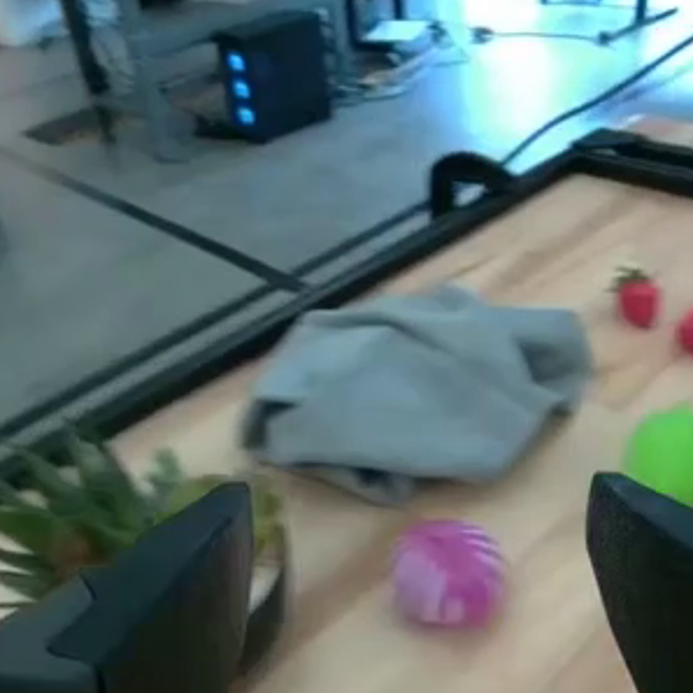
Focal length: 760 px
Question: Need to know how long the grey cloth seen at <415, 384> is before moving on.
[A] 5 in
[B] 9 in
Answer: B

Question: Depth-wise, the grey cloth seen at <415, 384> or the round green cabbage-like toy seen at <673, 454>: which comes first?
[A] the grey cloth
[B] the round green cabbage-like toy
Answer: B

